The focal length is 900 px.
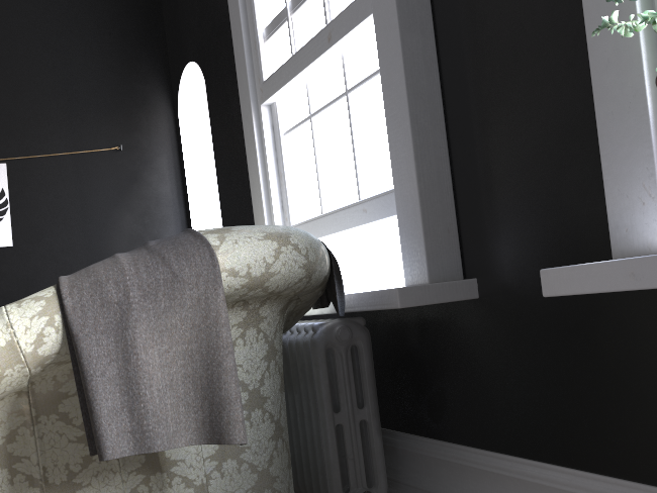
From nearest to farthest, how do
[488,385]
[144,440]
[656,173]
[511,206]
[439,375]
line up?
[656,173] < [144,440] < [511,206] < [488,385] < [439,375]

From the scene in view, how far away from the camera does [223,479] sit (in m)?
2.48

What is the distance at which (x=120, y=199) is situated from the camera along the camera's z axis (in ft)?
21.4

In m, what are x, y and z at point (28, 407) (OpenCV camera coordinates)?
(-0.75, 0.41, 2.25)

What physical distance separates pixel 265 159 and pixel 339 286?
1775mm

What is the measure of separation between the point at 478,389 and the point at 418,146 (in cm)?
84

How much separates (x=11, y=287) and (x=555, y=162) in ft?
15.2

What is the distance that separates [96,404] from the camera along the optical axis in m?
2.09

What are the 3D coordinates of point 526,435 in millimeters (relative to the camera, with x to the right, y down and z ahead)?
(619, 593, 2759)

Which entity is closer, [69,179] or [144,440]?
[144,440]

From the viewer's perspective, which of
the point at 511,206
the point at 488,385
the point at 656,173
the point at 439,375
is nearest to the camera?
the point at 656,173

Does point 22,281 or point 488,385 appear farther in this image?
point 22,281

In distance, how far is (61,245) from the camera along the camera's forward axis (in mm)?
6329

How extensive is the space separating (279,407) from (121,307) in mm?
734

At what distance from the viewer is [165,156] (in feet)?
21.9

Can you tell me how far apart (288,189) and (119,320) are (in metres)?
2.36

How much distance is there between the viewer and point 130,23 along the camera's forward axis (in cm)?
667

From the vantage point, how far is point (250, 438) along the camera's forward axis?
8.36 feet

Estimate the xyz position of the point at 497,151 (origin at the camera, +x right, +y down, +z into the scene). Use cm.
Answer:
(52, -29, 278)

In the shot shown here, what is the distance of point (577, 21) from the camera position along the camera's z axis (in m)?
2.38

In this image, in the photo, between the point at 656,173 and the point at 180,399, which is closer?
the point at 656,173

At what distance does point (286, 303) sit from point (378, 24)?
107 centimetres

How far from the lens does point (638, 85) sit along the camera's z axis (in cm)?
199
